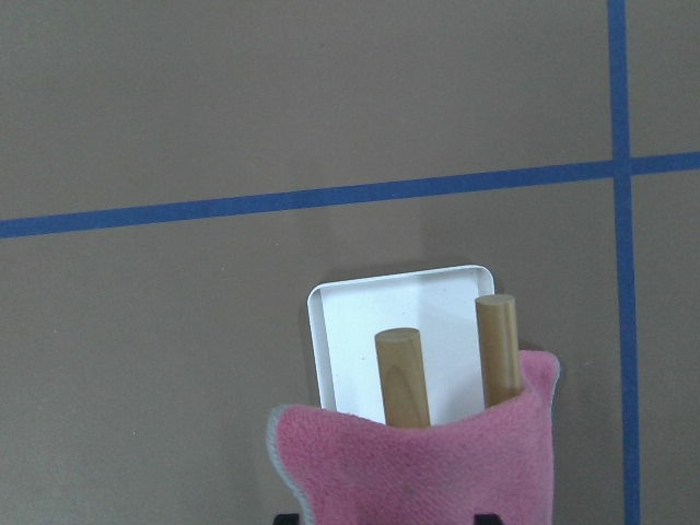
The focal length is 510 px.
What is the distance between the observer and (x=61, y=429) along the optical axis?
0.299 metres

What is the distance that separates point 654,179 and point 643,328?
0.087 metres

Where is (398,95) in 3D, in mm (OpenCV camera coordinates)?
(27, -94, 281)

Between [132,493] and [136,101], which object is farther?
[132,493]

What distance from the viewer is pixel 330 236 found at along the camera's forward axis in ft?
0.950

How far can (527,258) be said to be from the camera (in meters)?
0.294

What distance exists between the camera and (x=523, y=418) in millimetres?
173

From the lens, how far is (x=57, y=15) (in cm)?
27.1

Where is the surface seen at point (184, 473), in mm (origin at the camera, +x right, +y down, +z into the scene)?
(-99, 124, 304)

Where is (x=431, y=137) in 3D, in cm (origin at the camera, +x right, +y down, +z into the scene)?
(4.5, -7.2, 28.4)

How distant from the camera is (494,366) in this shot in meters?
0.191

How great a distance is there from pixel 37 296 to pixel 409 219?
0.216 m

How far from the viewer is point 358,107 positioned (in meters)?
0.281

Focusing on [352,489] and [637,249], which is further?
[637,249]

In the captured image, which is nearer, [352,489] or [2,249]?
[352,489]

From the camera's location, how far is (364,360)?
11.74 inches

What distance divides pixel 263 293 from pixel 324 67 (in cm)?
13.1

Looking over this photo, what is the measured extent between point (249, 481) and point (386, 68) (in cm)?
25.3

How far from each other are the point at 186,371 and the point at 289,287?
78mm

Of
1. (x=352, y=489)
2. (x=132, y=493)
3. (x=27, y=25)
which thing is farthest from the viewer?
(x=132, y=493)

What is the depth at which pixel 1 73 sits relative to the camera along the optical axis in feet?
0.899

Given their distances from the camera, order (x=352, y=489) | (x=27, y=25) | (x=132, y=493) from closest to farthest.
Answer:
(x=352, y=489) → (x=27, y=25) → (x=132, y=493)

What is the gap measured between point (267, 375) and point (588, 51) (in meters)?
0.258
